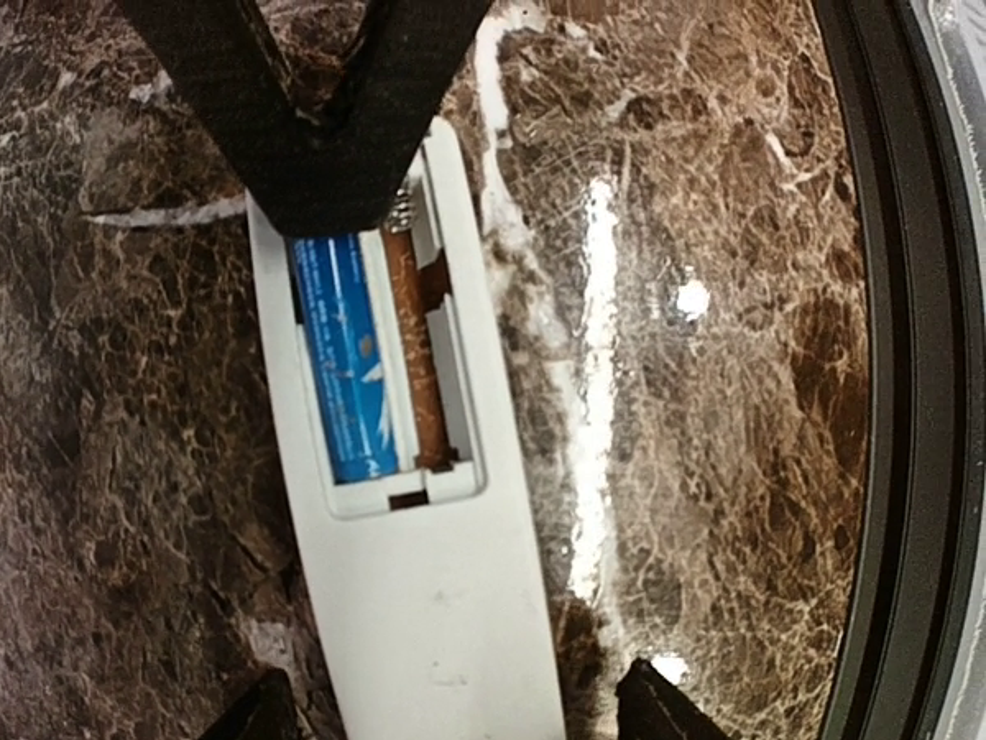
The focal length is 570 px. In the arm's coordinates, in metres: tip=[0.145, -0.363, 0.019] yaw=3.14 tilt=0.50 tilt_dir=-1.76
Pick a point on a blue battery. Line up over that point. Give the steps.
Blue battery: at (342, 365)
Going straight down, the gripper lands at: (459, 696)
Error right in the picture ≈ -0.018 m
Error up in the picture ≈ 0.058 m
Picture right, in the arm's axes = (cos(yaw), sin(yaw)) = (cos(3.14), sin(3.14)) = (-1.000, 0.002)
Picture up, in the arm's axes = (-sin(yaw), cos(yaw)) = (-0.002, -1.000)
Move = error right · picture right + error up · picture up = -0.018 · (-1.000, 0.002) + 0.058 · (-0.002, -1.000) = (0.018, -0.058) m
Target = tip + move = (0.145, -0.363) + (0.018, -0.058) = (0.163, -0.421) m
Length of the move = √(0.018² + (-0.058)²) = 0.061 m
Lined up before the move (within 0.02 m)? 0.061 ≥ 0.02, so no
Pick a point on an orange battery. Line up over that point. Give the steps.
Orange battery: at (416, 354)
Going straight down, the gripper lands at: (459, 696)
Error right in the picture ≈ -0.007 m
Error up in the picture ≈ 0.060 m
Picture right, in the arm's axes = (cos(yaw), sin(yaw)) = (cos(3.14), sin(3.14)) = (-1.000, 0.002)
Picture up, in the arm's axes = (-sin(yaw), cos(yaw)) = (-0.002, -1.000)
Move = error right · picture right + error up · picture up = -0.007 · (-1.000, 0.002) + 0.060 · (-0.002, -1.000) = (0.007, -0.060) m
Target = tip + move = (0.145, -0.363) + (0.007, -0.060) = (0.152, -0.423) m
Length of the move = √(0.007² + (-0.060)²) = 0.060 m
Lined up before the move (within 0.02 m)? 0.060 ≥ 0.02, so no
